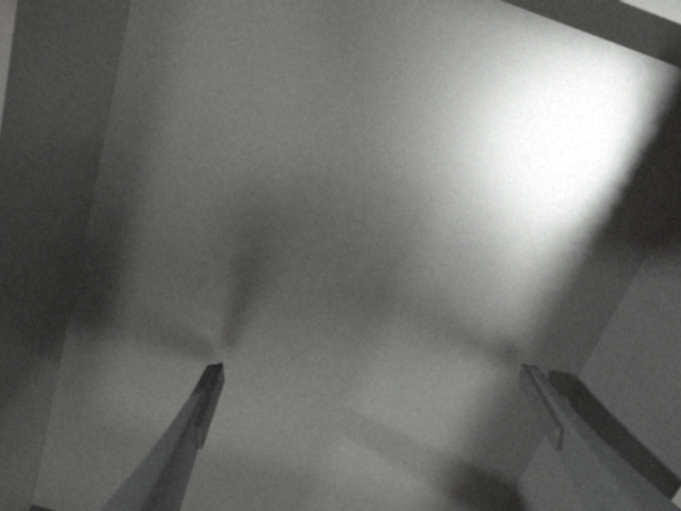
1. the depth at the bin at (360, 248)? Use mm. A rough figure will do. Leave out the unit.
171
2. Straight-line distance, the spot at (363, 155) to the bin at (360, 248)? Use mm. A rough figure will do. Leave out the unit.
27
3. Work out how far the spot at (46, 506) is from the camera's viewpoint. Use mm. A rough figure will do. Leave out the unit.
207
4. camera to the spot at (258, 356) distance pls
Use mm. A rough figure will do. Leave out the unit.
184
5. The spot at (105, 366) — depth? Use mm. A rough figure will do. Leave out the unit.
186
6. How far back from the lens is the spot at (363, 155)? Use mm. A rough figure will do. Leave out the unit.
161
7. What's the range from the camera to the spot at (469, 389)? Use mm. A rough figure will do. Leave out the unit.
187
